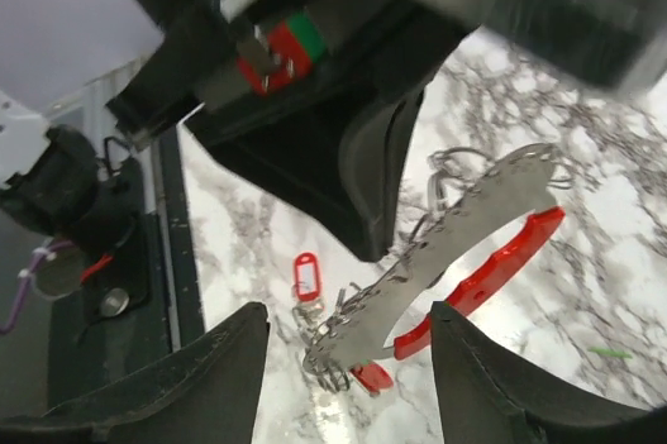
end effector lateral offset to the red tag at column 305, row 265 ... 0.047 m left
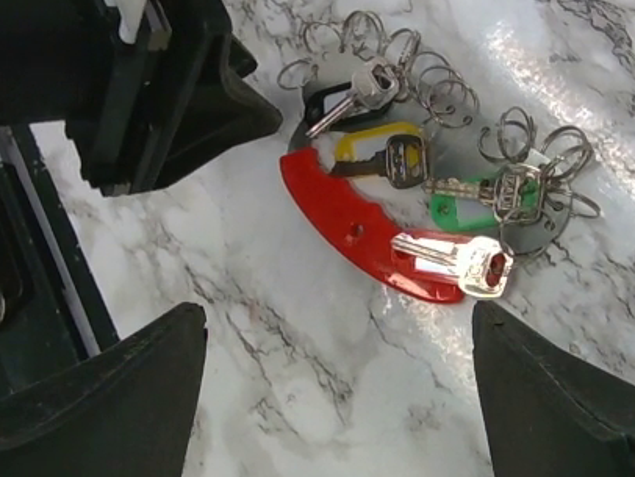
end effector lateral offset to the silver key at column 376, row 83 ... 0.015 m right
